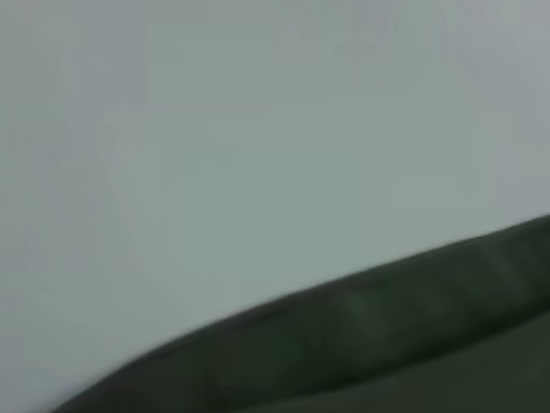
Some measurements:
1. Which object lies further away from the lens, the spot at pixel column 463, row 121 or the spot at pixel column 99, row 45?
The spot at pixel column 463, row 121.
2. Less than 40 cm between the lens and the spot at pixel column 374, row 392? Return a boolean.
True
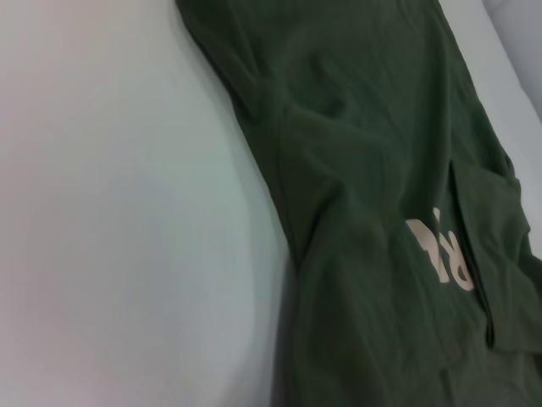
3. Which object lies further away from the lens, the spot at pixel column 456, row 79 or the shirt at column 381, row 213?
The spot at pixel column 456, row 79.
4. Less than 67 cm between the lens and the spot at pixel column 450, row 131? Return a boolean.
True
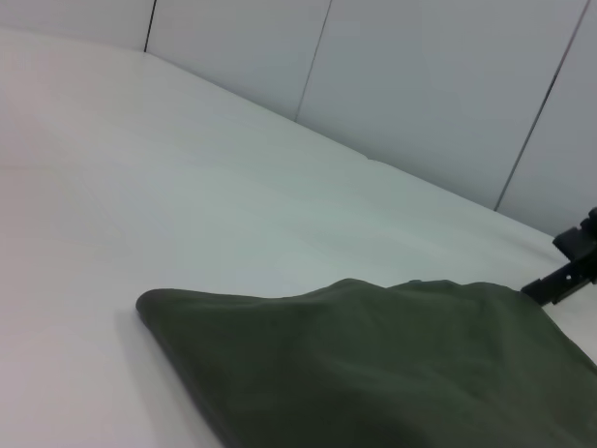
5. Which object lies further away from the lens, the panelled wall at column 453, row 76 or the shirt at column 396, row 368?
The panelled wall.
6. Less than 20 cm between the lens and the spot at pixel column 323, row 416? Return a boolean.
False
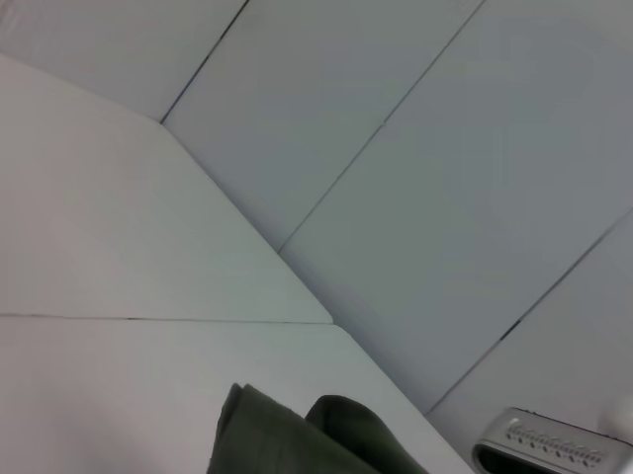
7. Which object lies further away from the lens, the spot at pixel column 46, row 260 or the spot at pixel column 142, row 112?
The spot at pixel column 142, row 112.
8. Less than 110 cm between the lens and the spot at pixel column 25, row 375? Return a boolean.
True
